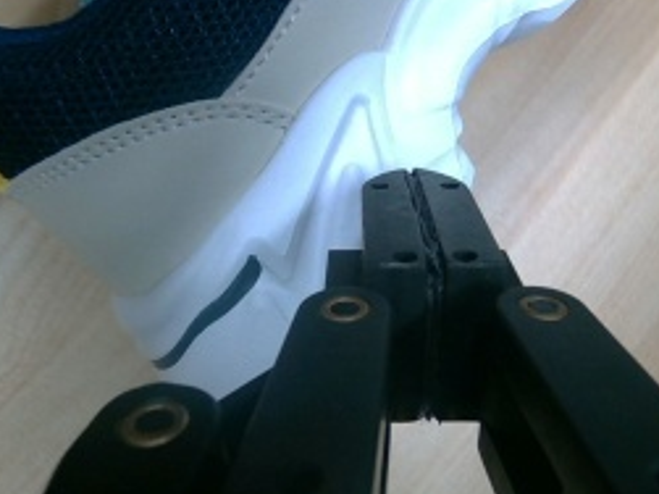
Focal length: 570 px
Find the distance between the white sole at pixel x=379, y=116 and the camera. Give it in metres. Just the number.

0.132

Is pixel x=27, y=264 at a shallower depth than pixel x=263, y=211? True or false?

false

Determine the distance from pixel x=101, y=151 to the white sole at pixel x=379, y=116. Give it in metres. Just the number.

0.064

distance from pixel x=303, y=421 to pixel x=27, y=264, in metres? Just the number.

0.146

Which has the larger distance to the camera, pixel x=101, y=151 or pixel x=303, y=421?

pixel x=101, y=151

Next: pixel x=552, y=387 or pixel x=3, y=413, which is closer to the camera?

pixel x=552, y=387

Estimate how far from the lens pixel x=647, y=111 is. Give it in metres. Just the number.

0.207

